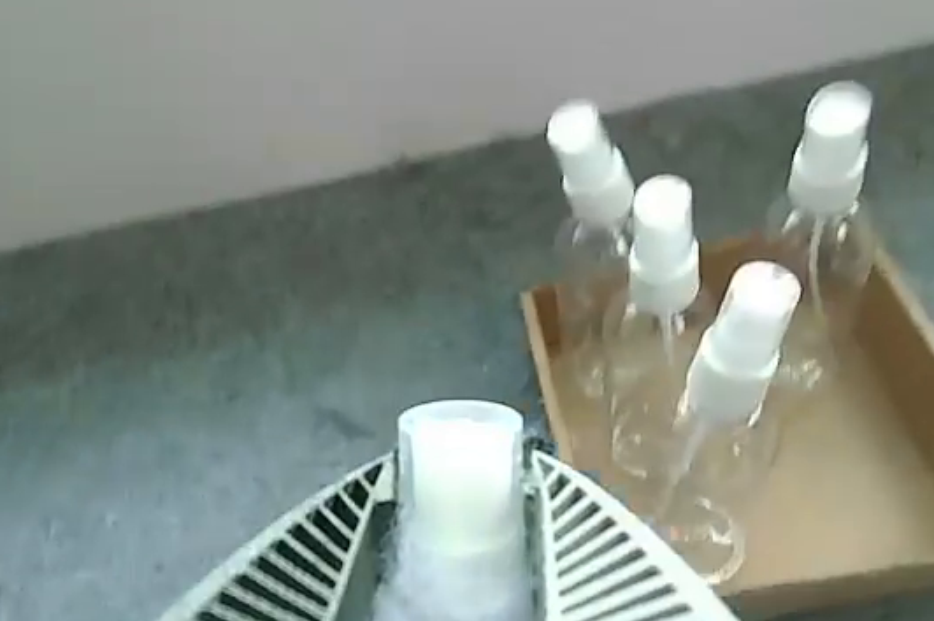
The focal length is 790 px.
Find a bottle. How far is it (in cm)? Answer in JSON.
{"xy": [820, 225], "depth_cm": 28.6}
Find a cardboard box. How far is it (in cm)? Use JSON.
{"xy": [875, 507], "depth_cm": 31.9}
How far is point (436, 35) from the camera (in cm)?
44.3
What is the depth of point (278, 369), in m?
0.43
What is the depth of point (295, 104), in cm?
47.0
